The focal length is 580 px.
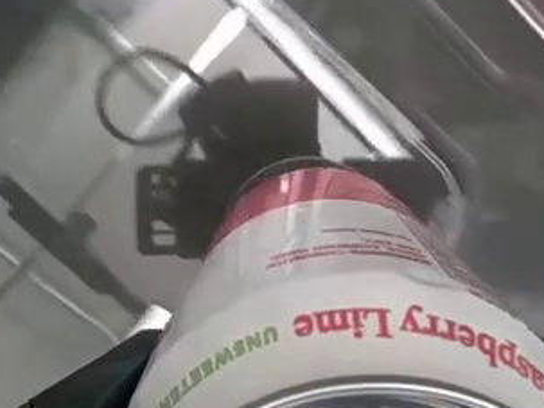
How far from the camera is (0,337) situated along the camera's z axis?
205 mm

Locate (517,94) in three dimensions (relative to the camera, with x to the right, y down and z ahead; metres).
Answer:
(0.083, -0.037, 0.197)

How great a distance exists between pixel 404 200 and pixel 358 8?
0.212 feet

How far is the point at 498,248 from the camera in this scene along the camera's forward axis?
0.204 m

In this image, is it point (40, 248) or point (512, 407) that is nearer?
point (512, 407)

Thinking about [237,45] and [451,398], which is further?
[237,45]

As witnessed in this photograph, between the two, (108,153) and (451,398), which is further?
(108,153)

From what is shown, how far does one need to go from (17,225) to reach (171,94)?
0.069 metres

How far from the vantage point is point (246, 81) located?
0.195m

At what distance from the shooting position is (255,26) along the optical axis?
192 millimetres

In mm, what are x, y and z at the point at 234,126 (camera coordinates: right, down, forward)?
(-12, -25, 196)

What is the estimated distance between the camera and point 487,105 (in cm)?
19.7

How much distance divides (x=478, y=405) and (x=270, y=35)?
0.505ft

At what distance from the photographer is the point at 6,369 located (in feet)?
0.677

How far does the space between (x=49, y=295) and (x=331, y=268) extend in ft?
0.510

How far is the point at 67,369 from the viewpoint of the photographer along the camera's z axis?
0.207 meters

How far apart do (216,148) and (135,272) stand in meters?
0.051

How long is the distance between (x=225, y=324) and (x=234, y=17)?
14.2 cm

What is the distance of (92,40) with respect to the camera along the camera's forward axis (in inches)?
7.56

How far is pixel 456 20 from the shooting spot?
0.193 m

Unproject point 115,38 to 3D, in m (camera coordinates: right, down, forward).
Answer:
(-0.050, -0.053, 0.192)
